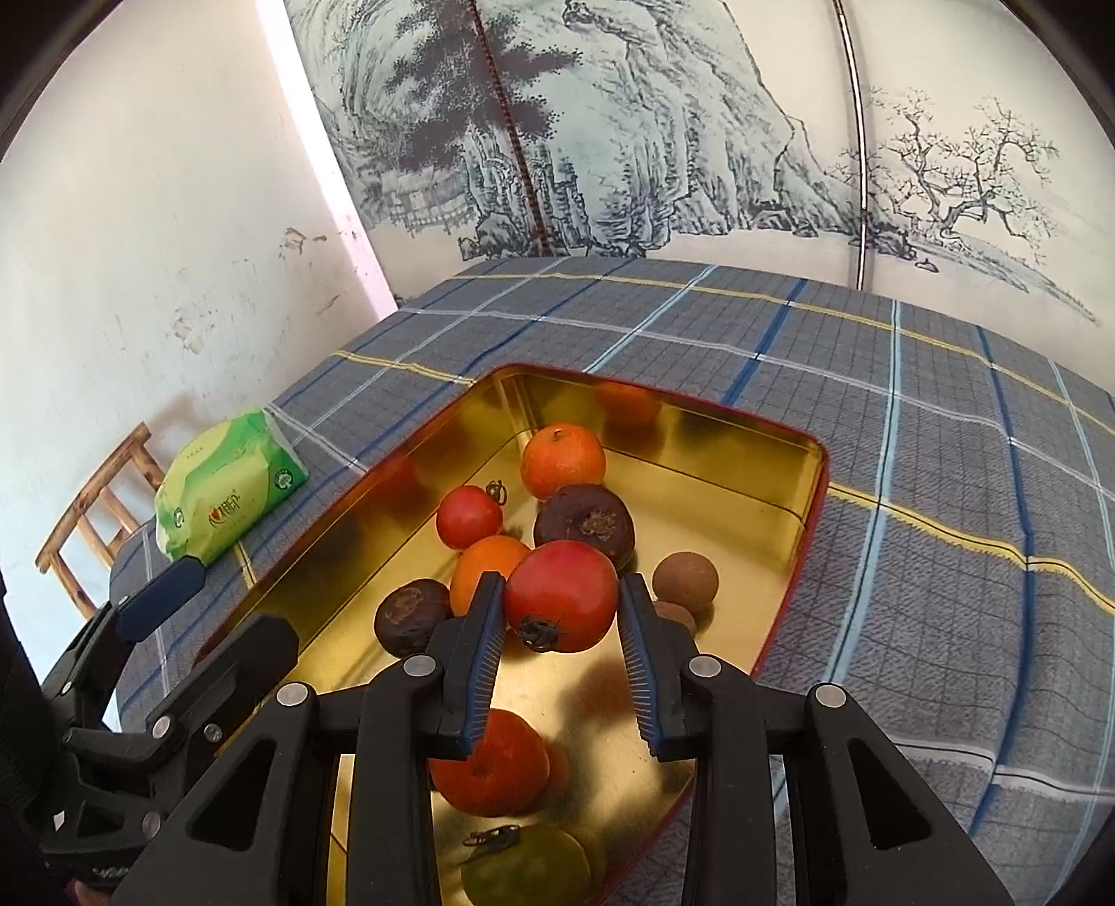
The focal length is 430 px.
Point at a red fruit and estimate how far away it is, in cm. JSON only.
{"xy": [563, 592], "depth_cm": 10.5}
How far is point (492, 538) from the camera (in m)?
0.17
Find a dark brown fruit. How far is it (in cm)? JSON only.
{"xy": [586, 514], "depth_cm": 17.1}
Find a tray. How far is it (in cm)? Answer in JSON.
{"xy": [729, 486], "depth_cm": 19.4}
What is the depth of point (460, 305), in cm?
48.0
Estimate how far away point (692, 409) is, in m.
0.18
